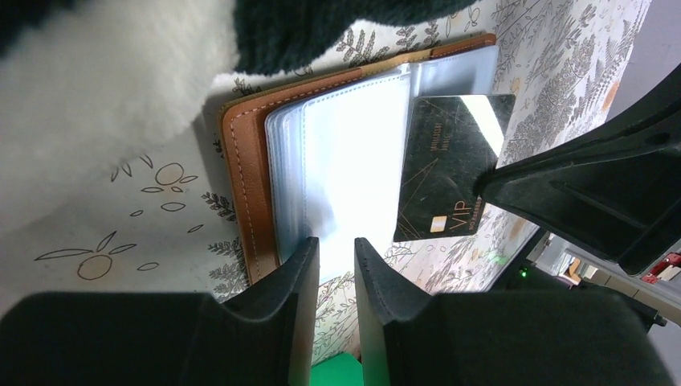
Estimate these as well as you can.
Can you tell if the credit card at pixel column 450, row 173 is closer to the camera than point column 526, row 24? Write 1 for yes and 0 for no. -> 1
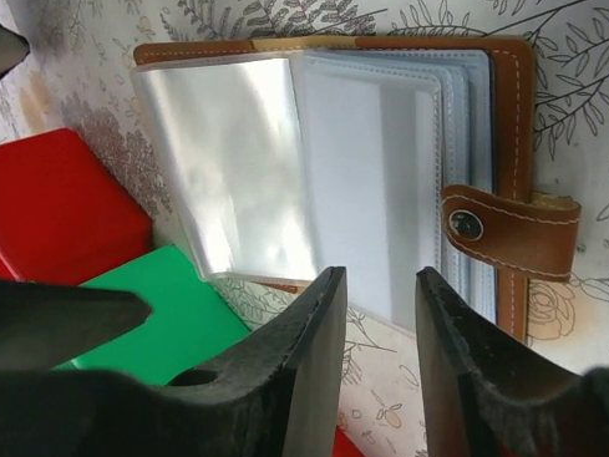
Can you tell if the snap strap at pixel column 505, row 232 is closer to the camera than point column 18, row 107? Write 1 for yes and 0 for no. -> 1
